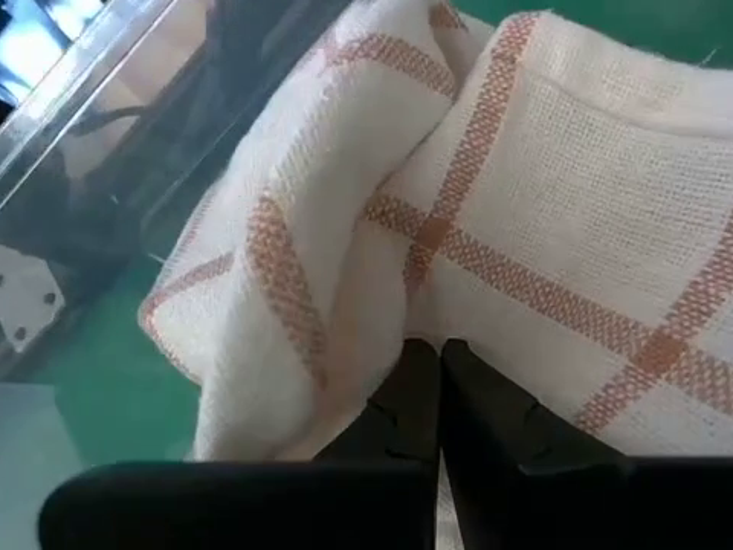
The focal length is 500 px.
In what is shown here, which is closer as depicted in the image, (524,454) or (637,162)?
(524,454)

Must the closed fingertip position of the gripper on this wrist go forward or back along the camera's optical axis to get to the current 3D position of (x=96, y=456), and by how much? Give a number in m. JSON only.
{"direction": "forward", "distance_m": 0.152}

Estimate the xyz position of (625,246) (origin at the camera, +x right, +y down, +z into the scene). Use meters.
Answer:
(0.051, -0.006, 0.095)

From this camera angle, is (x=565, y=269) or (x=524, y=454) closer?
(x=524, y=454)

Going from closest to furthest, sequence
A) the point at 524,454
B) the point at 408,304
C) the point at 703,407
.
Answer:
the point at 524,454
the point at 703,407
the point at 408,304

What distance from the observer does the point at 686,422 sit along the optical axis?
0.09 meters

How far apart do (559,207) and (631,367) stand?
0.03 meters

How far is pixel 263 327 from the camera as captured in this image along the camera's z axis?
0.09 metres

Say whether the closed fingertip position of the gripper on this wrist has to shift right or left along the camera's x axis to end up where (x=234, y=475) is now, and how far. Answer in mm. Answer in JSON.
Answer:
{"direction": "left", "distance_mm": 25}

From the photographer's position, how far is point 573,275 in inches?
3.89

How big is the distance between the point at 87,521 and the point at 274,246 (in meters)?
0.06

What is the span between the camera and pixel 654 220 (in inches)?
3.63

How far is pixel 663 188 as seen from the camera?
0.300ft

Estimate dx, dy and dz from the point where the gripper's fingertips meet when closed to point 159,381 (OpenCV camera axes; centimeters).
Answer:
(-12.1, 3.4, 14.9)

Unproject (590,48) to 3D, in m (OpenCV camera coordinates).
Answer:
(0.046, -0.046, 0.098)

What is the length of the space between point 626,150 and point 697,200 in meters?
0.02

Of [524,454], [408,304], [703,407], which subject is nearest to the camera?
[524,454]

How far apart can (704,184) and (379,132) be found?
2.45 inches

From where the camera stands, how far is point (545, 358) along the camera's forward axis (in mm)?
100

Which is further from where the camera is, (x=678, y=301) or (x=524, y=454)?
(x=678, y=301)

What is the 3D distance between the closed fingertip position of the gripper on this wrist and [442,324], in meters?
0.01

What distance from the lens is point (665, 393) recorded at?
88mm

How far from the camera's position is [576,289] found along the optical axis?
0.10 metres

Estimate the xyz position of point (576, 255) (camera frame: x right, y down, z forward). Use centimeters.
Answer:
(4.3, -0.4, 9.8)

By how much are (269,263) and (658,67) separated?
0.09 metres

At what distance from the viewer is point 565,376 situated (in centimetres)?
9.8
